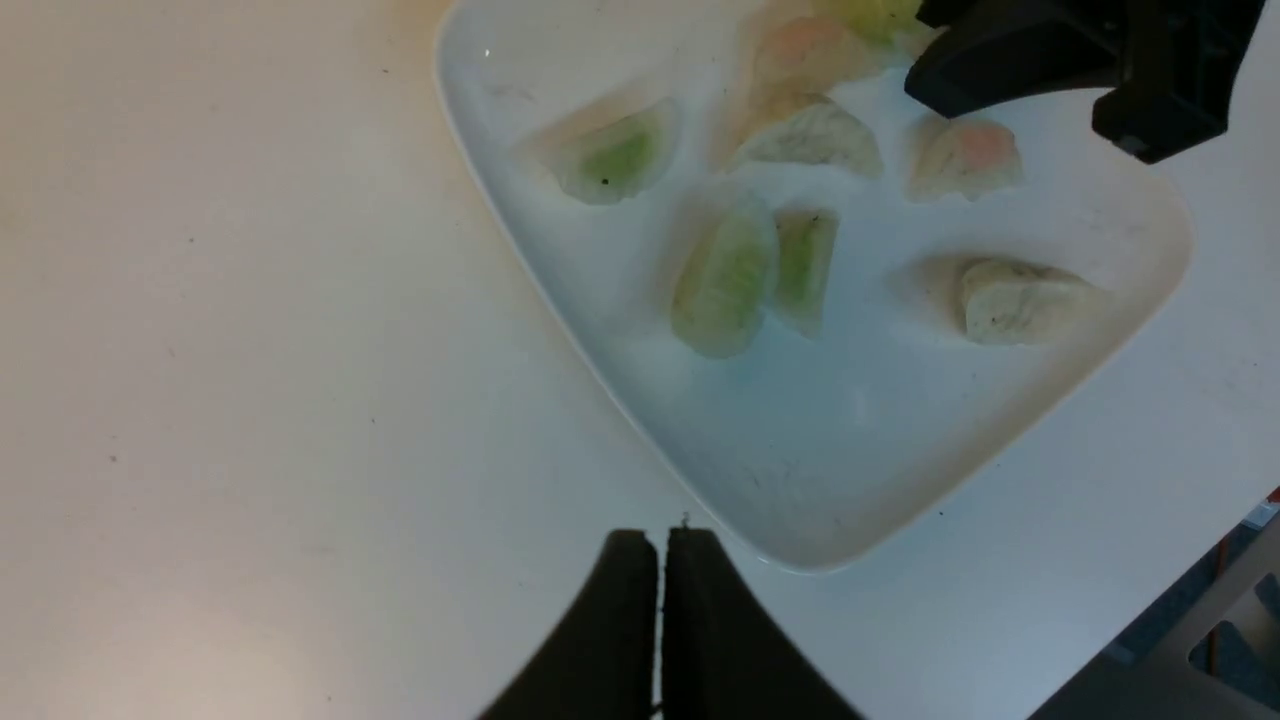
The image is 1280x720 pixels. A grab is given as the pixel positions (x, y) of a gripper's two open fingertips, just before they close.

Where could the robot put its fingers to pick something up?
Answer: [[634, 258], [860, 304]]

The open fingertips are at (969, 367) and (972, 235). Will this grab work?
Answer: Yes

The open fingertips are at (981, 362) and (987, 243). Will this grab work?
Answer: Yes

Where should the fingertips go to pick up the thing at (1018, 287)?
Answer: [[985, 381], [1009, 233]]

